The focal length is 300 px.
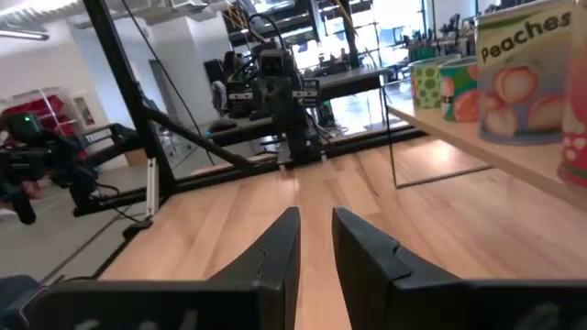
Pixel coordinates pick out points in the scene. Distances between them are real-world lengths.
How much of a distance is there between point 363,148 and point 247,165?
300 millimetres

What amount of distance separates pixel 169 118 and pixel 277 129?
26.7 cm

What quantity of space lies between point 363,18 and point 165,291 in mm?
5133

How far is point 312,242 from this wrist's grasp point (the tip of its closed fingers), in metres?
0.335

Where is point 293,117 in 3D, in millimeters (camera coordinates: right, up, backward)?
(4, 121, -727)

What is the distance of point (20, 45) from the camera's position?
13.941 ft

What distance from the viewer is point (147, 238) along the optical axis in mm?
571

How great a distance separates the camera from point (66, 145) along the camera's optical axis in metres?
0.767

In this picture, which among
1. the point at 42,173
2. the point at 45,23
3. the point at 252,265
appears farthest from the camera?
the point at 45,23

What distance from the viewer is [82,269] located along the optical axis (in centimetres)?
218.8

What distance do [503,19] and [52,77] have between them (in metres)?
5.754

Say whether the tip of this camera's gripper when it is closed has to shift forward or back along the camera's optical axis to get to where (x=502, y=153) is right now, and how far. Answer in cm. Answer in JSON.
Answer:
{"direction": "forward", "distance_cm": 11.2}

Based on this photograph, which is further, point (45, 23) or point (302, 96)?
point (45, 23)

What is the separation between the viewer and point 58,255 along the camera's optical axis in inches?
99.64

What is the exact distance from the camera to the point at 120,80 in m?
0.684

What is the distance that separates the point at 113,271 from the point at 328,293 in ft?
1.207

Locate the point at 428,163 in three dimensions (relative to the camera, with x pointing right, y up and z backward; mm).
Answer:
(270, 8, -588)

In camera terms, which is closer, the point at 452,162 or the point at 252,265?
the point at 252,265

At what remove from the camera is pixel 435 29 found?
4571 mm

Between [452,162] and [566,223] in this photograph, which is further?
[452,162]

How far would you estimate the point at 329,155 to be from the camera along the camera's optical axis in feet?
2.506

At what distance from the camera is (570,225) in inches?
13.48

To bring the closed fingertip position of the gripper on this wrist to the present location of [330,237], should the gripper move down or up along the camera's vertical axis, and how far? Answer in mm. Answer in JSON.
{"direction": "down", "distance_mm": 83}

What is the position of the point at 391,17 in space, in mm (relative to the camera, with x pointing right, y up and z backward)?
(1519, 2304, -4563)

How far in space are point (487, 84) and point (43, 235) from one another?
4023mm

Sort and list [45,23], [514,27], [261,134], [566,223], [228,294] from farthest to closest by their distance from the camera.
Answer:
[45,23] → [261,134] → [566,223] → [514,27] → [228,294]

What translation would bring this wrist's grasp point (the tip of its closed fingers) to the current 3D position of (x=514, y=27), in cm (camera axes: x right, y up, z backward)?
(14.1, 11.4, -9.3)
